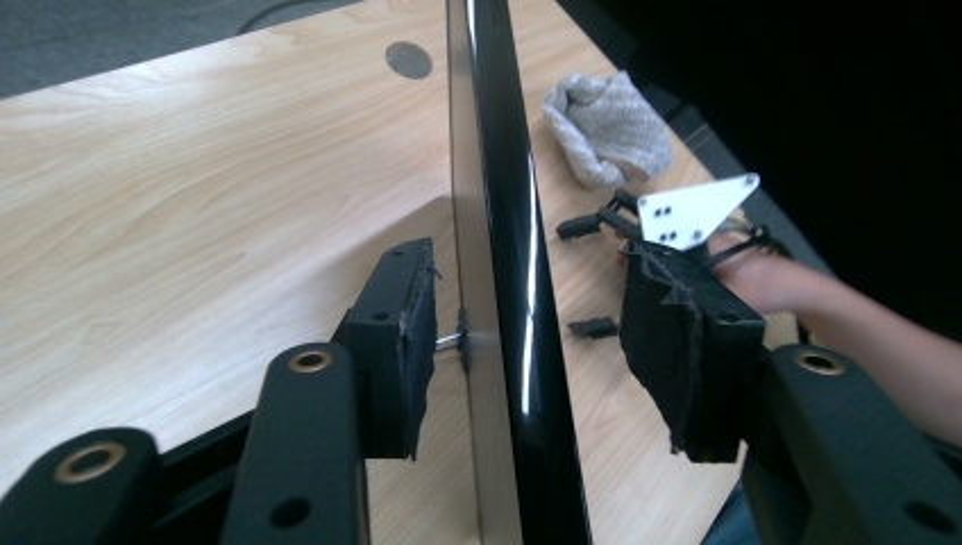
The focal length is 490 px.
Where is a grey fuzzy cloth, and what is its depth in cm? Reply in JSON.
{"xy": [602, 119], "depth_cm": 47.9}
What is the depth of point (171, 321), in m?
0.34
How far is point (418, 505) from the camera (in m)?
0.34
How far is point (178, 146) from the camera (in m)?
0.39
